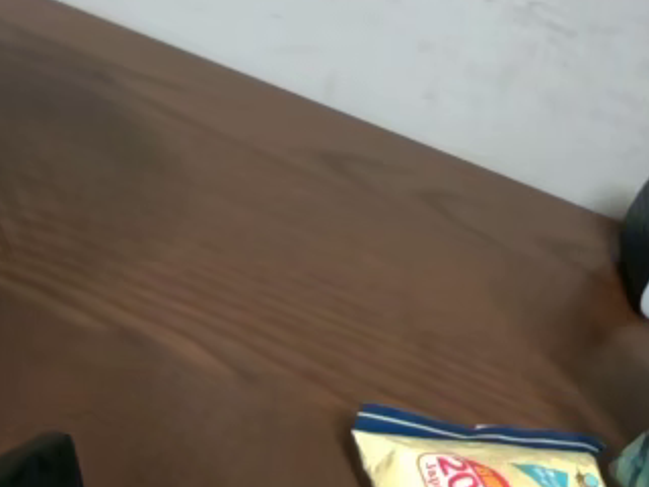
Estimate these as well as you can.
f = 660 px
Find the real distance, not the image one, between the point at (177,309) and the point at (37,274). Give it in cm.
6.8 centimetres
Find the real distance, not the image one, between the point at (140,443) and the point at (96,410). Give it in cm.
2.4 centimetres
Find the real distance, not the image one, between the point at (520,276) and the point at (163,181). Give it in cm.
25.8 centimetres
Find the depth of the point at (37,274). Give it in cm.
33.6 centimetres
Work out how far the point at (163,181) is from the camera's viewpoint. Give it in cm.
43.2 centimetres
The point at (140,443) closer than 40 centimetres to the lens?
yes
